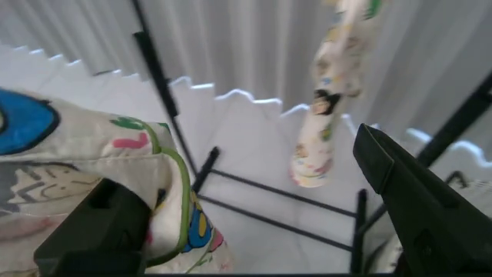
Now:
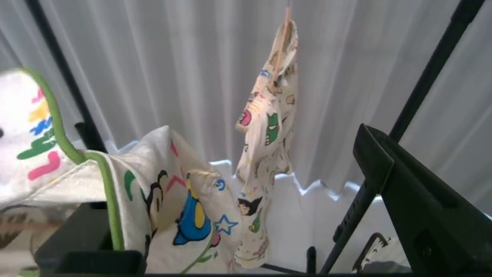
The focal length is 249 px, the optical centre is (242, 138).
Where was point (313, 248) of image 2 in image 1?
[364, 190]
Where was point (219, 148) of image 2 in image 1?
[269, 85]
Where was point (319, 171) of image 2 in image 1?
[378, 115]
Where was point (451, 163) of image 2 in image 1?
out of view
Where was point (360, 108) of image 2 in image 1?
[449, 35]
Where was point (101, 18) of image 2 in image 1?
out of view
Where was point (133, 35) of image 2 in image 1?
out of view
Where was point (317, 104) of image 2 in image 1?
[391, 30]
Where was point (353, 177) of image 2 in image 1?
[418, 124]
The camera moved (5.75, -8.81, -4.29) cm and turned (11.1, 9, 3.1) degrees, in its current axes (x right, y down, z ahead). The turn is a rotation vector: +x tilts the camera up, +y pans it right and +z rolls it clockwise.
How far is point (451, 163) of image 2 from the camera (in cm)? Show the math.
Match in image 1: out of view, so can't triangulate
Estimated depth ~ 113.4 cm
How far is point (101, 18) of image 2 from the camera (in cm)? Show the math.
Match in image 1: out of view, so can't triangulate
Estimated depth ~ 108.6 cm
